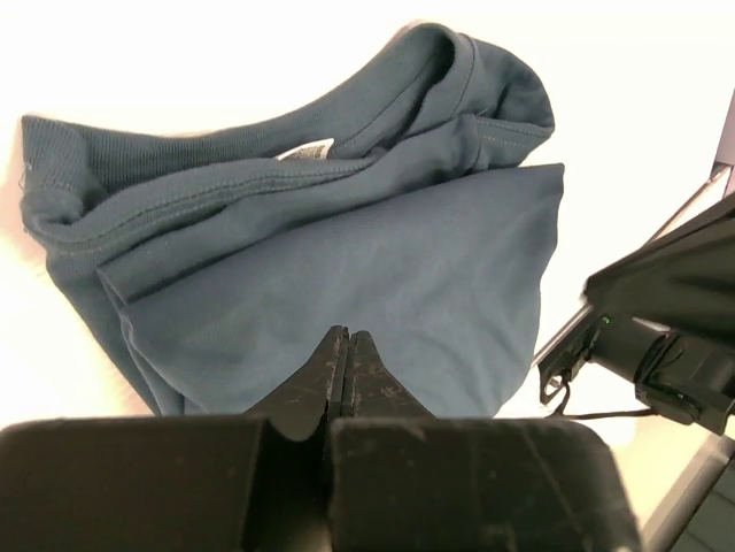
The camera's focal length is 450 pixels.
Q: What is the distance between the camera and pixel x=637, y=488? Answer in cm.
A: Roughly 193.7 cm.
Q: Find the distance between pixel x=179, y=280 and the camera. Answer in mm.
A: Roughly 155 mm from the viewpoint.
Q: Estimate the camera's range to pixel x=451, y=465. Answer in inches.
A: Approximately 1.2 in.
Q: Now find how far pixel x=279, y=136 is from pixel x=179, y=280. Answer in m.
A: Straight line: 0.068 m.
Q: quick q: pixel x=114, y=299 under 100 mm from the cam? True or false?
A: false
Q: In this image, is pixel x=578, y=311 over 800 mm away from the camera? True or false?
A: false
